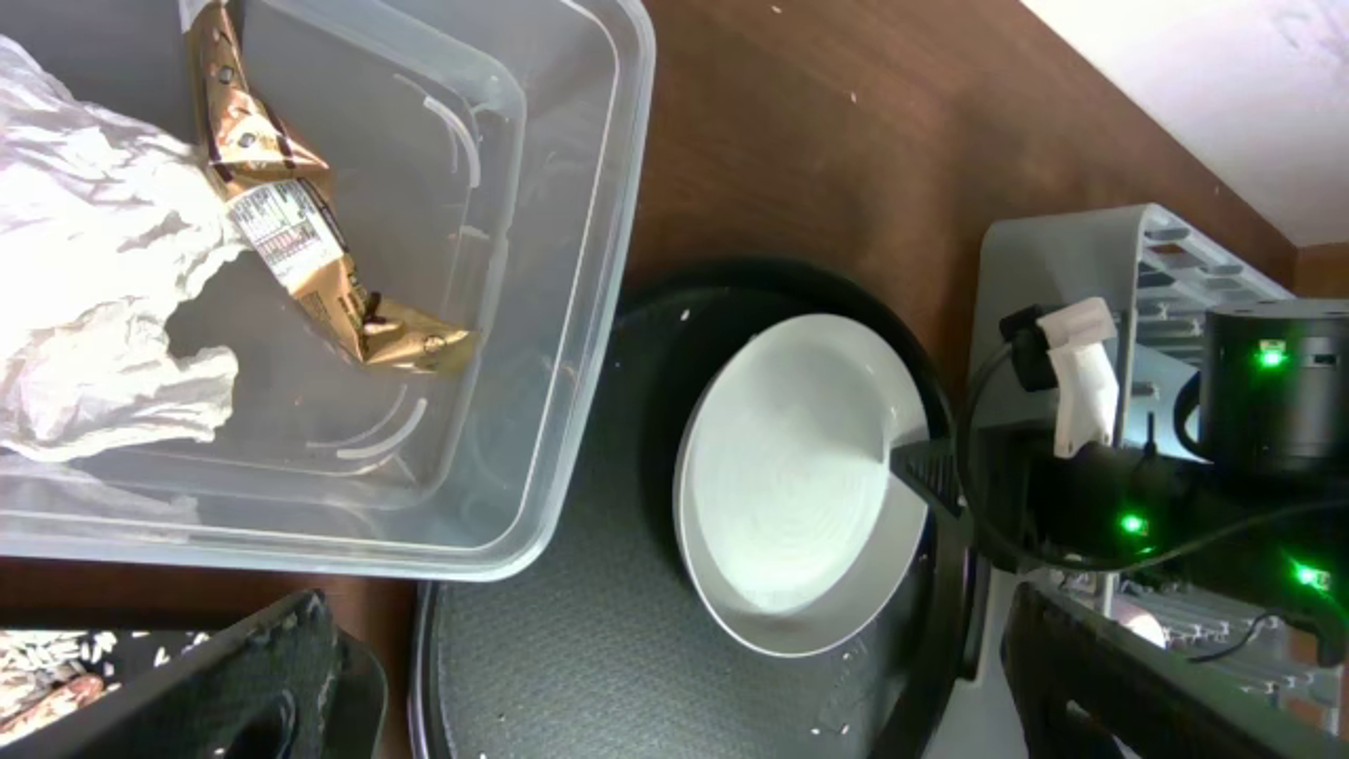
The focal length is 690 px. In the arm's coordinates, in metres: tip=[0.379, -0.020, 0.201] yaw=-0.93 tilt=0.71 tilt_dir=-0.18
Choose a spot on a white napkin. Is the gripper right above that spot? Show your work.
White napkin: pixel (119, 235)
Spot straight below the gripper: (392, 466)
Error right in the picture ≈ -0.083 m
Error up in the picture ≈ 0.076 m
Picture right, in the arm's axes = (cos(yaw), sin(yaw)) = (cos(-0.93), sin(-0.93)) = (0.598, -0.802)
Picture up, in the arm's axes = (-sin(yaw), cos(yaw)) = (0.802, 0.598)
Move = error right × picture right + error up × picture up = -0.083 × (0.598, -0.802) + 0.076 × (0.802, 0.598) = (0.011, 0.112) m
Target = tip + move = (0.379, -0.020) + (0.011, 0.112) = (0.390, 0.092) m
Distance to move = √(0.011² + 0.112²) = 0.113 m
Lined up (within 0.02 m)? 0.113 ≥ 0.02, so no
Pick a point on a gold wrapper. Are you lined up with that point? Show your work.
Gold wrapper: pixel (268, 171)
Spot straight below the gripper: (392, 466)
Error right in the picture ≈ -0.045 m
Error up in the picture ≈ 0.100 m
Picture right, in the arm's axes = (cos(yaw), sin(yaw)) = (cos(-0.93), sin(-0.93)) = (0.598, -0.802)
Picture up, in the arm's axes = (-sin(yaw), cos(yaw)) = (0.802, 0.598)
Move = error right × picture right + error up × picture up = -0.045 × (0.598, -0.802) + 0.100 × (0.802, 0.598) = (0.053, 0.096) m
Target = tip + move = (0.379, -0.020) + (0.053, 0.096) = (0.432, 0.076) m
Distance to move = √(0.053² + 0.096²) = 0.110 m
Lined up (within 0.02 m)? 0.110 ≥ 0.02, so no
